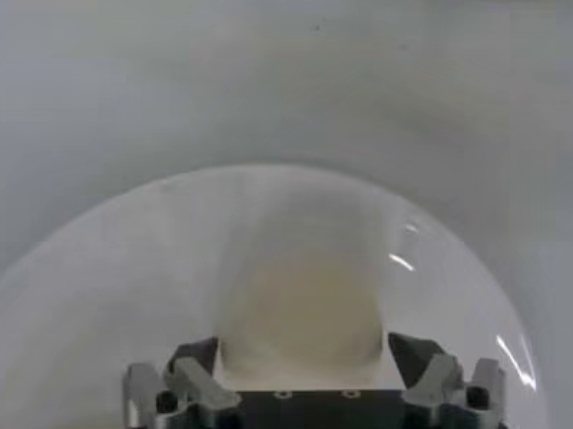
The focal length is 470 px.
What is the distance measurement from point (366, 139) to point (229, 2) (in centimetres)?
9.9

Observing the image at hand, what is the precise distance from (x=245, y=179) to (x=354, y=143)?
7.1cm

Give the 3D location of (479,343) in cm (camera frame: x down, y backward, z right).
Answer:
(7.0, -25.0, 10.4)

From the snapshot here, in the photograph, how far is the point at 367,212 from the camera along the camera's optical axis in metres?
0.232

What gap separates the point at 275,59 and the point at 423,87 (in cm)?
8.4

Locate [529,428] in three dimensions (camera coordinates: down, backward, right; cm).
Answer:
(11.7, -25.1, 13.3)

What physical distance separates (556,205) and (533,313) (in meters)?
0.067

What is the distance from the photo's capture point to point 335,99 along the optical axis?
9.99 inches

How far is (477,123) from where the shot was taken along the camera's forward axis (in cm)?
27.4

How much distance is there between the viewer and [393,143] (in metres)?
0.261

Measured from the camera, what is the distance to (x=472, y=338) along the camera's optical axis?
250 mm

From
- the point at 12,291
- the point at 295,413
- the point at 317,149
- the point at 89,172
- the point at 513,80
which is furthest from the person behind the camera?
the point at 513,80

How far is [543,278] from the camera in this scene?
0.282 m

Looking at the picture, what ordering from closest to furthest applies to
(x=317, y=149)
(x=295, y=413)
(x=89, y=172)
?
(x=295, y=413) → (x=89, y=172) → (x=317, y=149)

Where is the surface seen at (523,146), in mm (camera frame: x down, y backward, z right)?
(-40, -281, 140)

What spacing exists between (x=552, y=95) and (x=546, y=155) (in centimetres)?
3.6

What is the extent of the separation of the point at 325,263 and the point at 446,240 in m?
0.062

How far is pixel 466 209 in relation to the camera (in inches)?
10.64

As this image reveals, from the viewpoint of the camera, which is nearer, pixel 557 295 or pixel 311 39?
pixel 311 39

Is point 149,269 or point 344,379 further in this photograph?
point 344,379

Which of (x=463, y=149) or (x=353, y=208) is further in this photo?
(x=463, y=149)

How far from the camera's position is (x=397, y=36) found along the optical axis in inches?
10.36

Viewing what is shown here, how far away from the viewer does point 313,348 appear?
237mm
